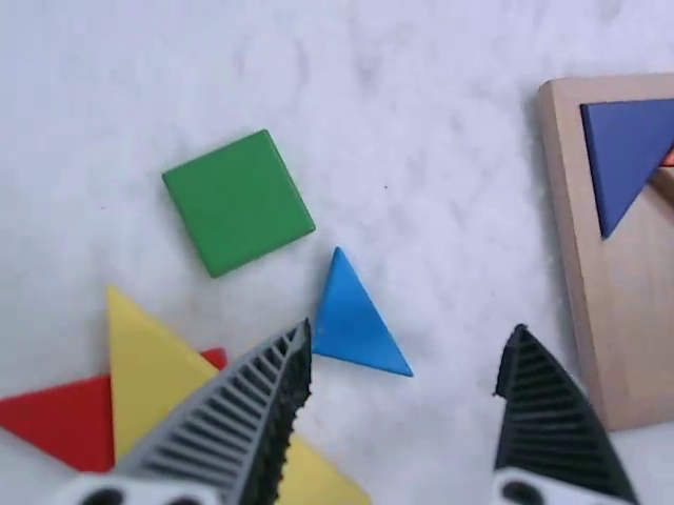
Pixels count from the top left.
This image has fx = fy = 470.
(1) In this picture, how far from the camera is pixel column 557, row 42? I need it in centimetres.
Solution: 16.8
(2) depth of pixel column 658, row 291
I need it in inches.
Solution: 6.4
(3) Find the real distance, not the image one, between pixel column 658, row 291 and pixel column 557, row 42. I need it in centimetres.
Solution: 9.3
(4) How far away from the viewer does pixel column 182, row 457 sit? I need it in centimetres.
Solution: 8.2
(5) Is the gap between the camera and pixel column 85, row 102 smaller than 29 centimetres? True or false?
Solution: True.
